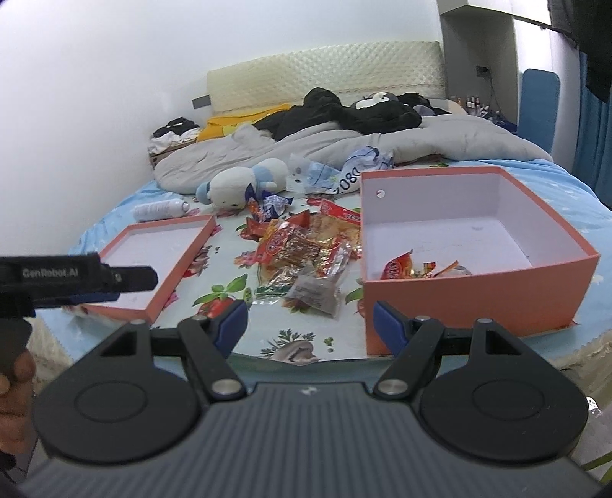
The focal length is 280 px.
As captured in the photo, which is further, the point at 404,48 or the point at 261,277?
the point at 404,48

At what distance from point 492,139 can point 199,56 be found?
84.93 inches

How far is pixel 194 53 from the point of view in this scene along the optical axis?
1.81 m

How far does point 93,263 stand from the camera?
5.10 inches

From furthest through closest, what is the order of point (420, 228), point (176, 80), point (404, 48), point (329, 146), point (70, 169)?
point (176, 80), point (404, 48), point (70, 169), point (329, 146), point (420, 228)

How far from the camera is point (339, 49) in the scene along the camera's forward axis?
1706 mm

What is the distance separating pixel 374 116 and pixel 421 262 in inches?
28.60

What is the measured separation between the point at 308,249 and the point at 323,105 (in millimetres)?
846

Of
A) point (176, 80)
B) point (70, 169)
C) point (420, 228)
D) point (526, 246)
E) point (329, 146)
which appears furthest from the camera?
point (176, 80)

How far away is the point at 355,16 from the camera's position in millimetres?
1599

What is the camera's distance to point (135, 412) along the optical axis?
0.04 meters

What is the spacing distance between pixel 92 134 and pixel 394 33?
2.18 metres

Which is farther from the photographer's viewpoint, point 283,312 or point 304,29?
point 304,29

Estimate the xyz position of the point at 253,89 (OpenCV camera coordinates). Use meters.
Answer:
(-0.419, -1.092, 1.869)

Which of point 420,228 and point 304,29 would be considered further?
point 304,29

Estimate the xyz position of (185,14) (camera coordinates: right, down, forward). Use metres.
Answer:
(-1.027, -1.827, 1.616)

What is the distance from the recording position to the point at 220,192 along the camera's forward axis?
0.69 meters

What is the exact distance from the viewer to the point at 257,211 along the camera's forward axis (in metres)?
0.63

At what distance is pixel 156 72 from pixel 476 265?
252.7cm

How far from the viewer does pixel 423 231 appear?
53.0cm

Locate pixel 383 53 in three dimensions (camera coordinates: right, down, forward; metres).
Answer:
(0.524, -1.319, 1.677)

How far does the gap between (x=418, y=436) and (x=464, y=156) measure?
94.4cm

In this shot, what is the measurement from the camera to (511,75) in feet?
4.38
